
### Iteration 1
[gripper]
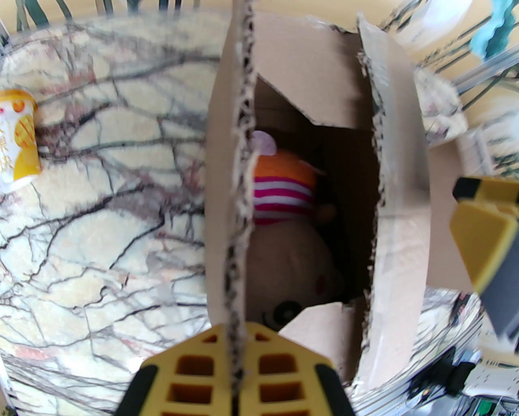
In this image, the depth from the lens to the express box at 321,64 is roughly 13.1 centimetres.

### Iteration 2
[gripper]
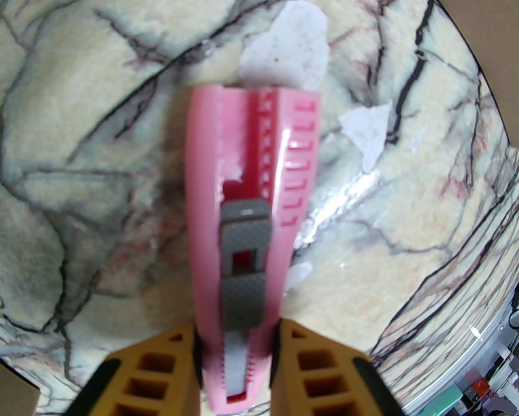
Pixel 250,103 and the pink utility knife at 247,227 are 3.0 centimetres apart.
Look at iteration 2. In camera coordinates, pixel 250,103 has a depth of 6.4 centimetres.
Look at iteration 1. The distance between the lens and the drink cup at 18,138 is 22.2 centimetres.
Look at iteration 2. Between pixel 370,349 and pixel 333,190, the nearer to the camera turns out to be pixel 333,190.
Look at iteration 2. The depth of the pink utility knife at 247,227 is 6.6 centimetres.
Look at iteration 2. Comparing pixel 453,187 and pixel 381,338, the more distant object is pixel 381,338.
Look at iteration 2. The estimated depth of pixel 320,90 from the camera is 7.3 centimetres.
